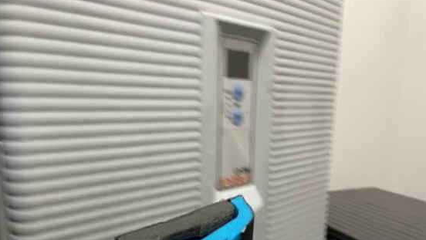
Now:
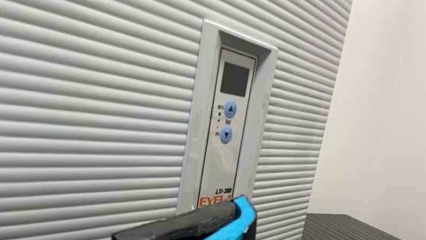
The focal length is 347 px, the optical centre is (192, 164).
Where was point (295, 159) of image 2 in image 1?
[309, 134]
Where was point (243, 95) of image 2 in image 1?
[248, 78]
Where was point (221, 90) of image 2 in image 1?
[227, 76]
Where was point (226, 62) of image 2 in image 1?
[228, 49]
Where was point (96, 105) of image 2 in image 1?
[114, 104]
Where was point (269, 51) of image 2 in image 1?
[268, 33]
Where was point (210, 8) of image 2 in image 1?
[205, 0]
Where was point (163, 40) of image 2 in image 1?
[166, 37]
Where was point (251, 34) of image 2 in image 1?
[247, 19]
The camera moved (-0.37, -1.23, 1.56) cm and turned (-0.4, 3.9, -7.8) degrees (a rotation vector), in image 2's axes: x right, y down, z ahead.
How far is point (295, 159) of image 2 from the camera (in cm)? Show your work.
Match in image 1: (309, 134)
Lens distortion: small
Without the rotation = (309, 134) rotated by (0.4, -3.9, 7.8) degrees = (286, 146)
Shift in y = 146 − 159 = -13 px
Pixels from centre = 146 − 164 = -18 px
Depth = (focal length × move down − pixels from centre × move ahead) ÷ shift = (347 × (-1.23) − (-18) × 1.56) ÷ (-13) = (-426.81 − (-28.08)) ÷ (-13) = -398.73 ÷ (-13) = 30.7 cm
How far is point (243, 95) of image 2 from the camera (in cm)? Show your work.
Match in image 1: (248, 78)
Lens distortion: small
Without the rotation = (248, 78) rotated by (0.4, -3.9, 7.8) degrees = (235, 83)
Shift in y = 83 − 95 = -12 px
Pixels from centre = 83 − 164 = -81 px
Depth = (focal length × move down − pixels from centre × move ahead) ÷ shift = (347 × (-1.23) − (-81) × 1.56) ÷ (-12) = (-426.81 − (-126.36)) ÷ (-12) = -300.45 ÷ (-12) = 25.0 cm
